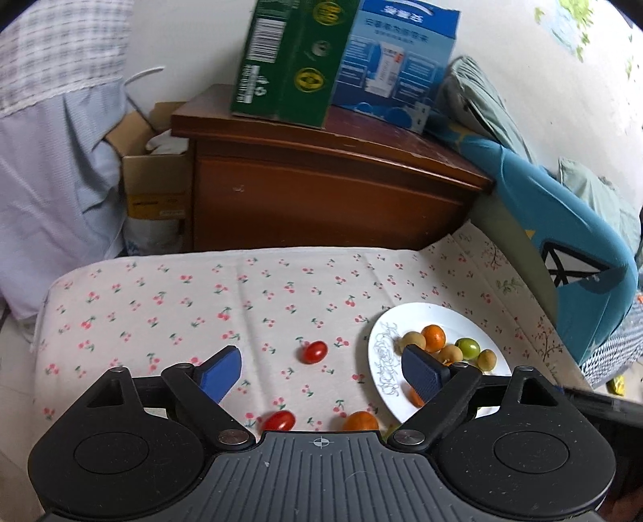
The spot at pixel (418, 310) is further than the spot at pixel (354, 419) by how much? Answer in mm. Format: JSON
=> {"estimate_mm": 146}
The spot at pixel (427, 99) is further than the spot at pixel (248, 321) by how much? Answer in mm. Format: JSON
=> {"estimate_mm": 197}
The spot at pixel (384, 236) is further than the spot at pixel (118, 280) by how much? Answer in mm. Format: JSON
=> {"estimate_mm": 198}
Please tell me the depth of the spot at pixel (375, 382) as seen from the camera. Answer in mm. Format: JSON
=> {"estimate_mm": 276}
